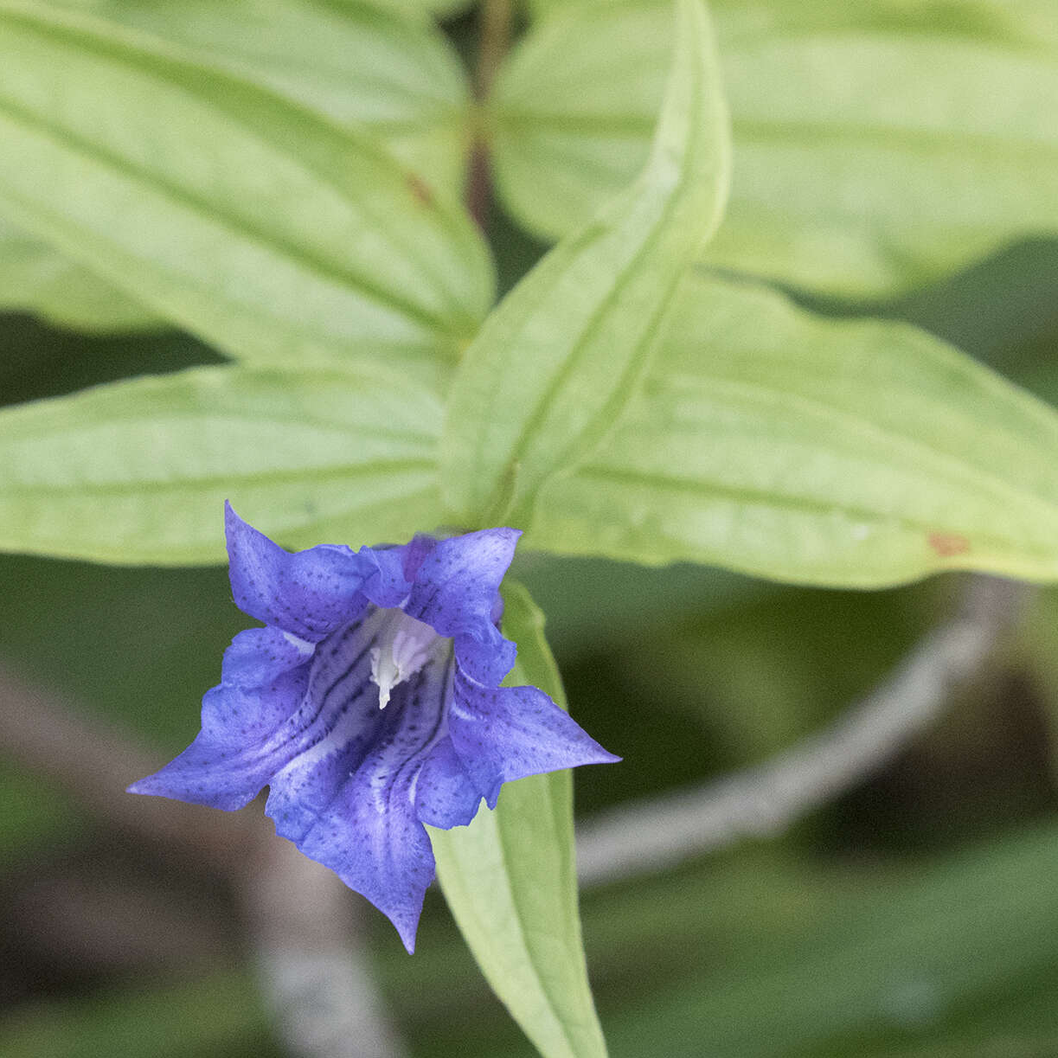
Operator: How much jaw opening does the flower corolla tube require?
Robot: 2.9 cm.
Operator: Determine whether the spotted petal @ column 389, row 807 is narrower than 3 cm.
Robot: Yes.
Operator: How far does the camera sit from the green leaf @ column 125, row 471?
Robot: 15.8 cm.
